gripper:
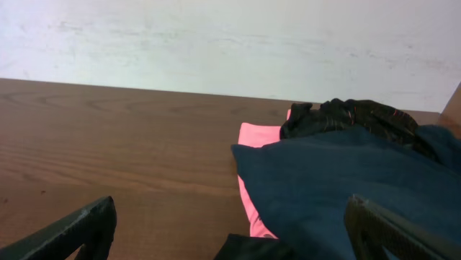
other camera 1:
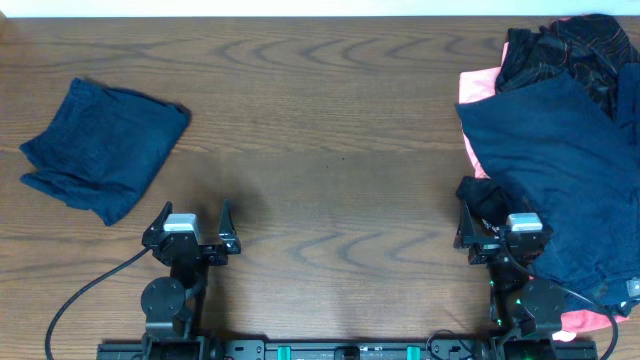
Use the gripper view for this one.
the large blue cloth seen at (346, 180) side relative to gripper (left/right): Right
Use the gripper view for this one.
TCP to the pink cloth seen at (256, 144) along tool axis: 30.1 cm
